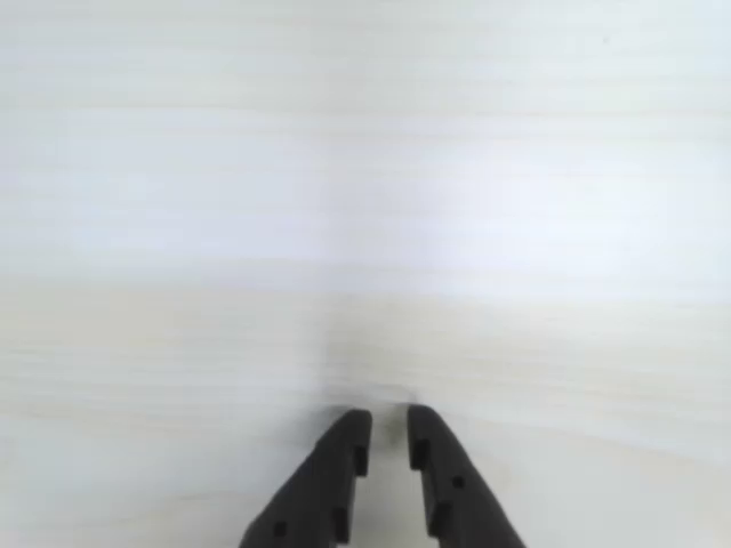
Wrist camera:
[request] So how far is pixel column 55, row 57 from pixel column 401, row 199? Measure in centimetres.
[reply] 12.5 centimeters.
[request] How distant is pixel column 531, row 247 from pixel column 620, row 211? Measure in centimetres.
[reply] 2.7 centimeters.
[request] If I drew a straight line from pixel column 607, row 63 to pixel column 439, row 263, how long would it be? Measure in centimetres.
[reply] 7.6 centimeters.
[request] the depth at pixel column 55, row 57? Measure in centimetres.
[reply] 13.1 centimeters.
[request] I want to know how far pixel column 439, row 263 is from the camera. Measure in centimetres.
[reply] 12.3 centimeters.
